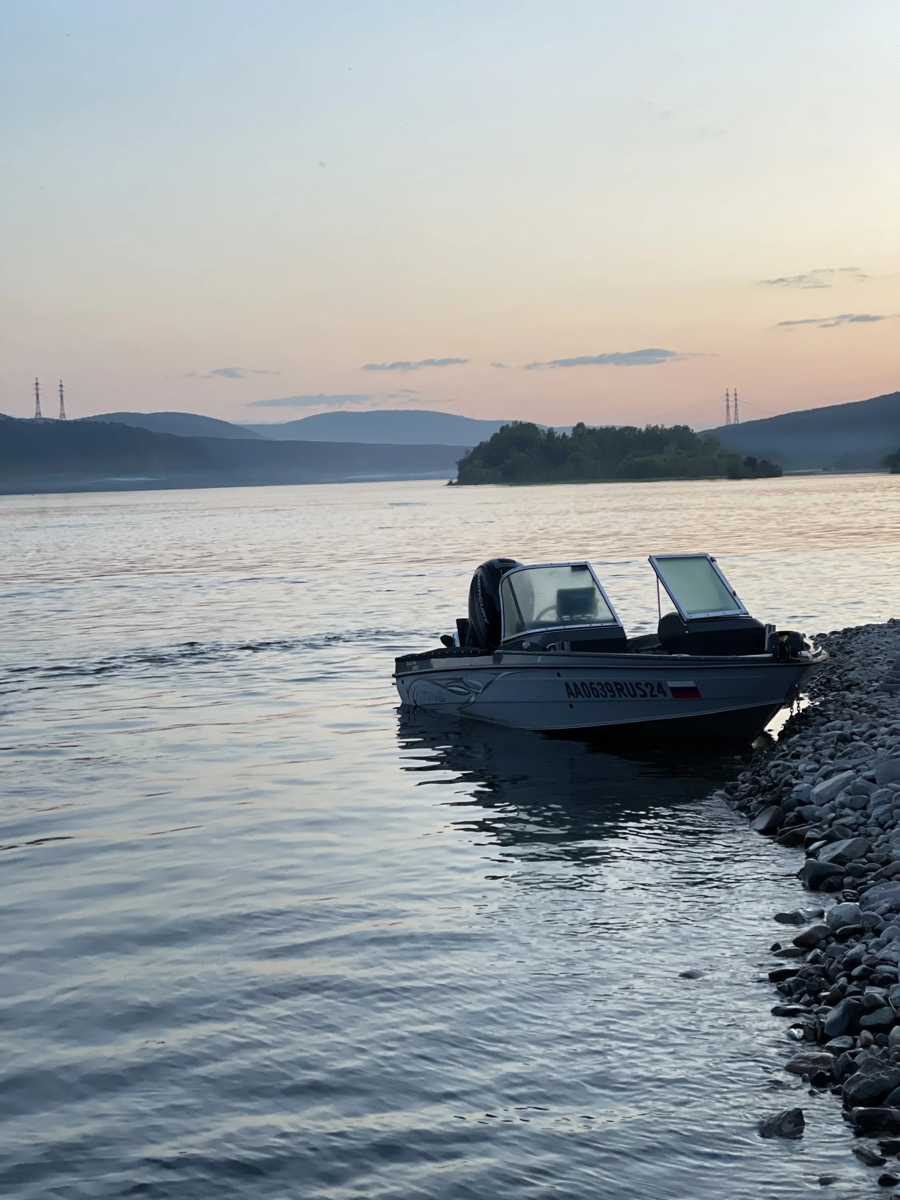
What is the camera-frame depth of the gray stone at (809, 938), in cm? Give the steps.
Opposite edges: (796, 947), (826, 925)
Real size across the line of sight ~ 26.0 cm
Apparent size = sqrt((826 - 796)**2 + (947 - 925)**2) = 37 px
Focal length ~ 1300 px
Depth = focal length * real size / apparent size = 1300 * 26.0 / 37 = 913.5 cm
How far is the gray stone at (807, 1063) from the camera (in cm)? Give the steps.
Opposite edges: (784, 1066), (834, 1061)
Real size across the line of sight ~ 27.3 cm
Apparent size = sqrt((834 - 784)**2 + (1066 - 1061)**2) = 50 px
Depth = focal length * real size / apparent size = 1300 * 27.3 / 50 = 709.8 cm
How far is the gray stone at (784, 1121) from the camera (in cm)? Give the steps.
Opposite edges: (758, 1131), (804, 1120)
Real size across the line of sight ~ 23.8 cm
Apparent size = sqrt((804 - 758)**2 + (1131 - 1120)**2) = 47 px
Depth = focal length * real size / apparent size = 1300 * 23.8 / 47 = 658.3 cm
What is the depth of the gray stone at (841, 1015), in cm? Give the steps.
Opposite edges: (843, 998), (843, 1035)
Real size across the line of sight ~ 20.9 cm
Apparent size = 1035 - 998 = 37 px
Depth = focal length * real size / apparent size = 1300 * 20.9 / 37 = 734.3 cm
